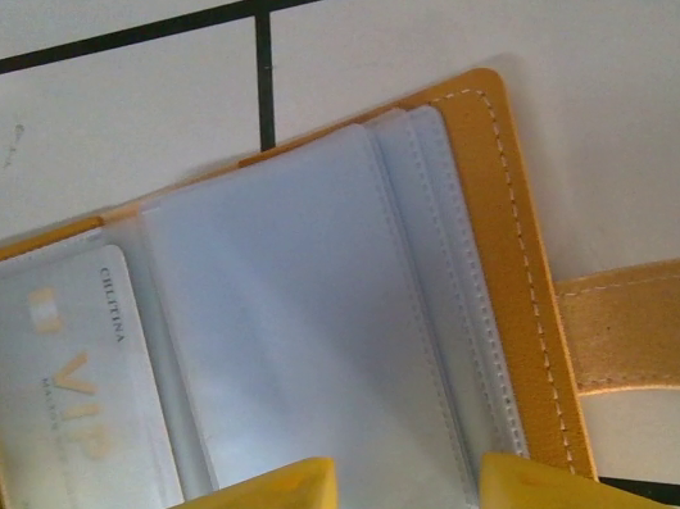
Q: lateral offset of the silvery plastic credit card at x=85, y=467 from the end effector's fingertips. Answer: Left by 0.080m.
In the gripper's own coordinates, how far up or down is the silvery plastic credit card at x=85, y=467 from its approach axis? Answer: Down by 0.022m.
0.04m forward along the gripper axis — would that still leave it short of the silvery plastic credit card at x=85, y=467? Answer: No.
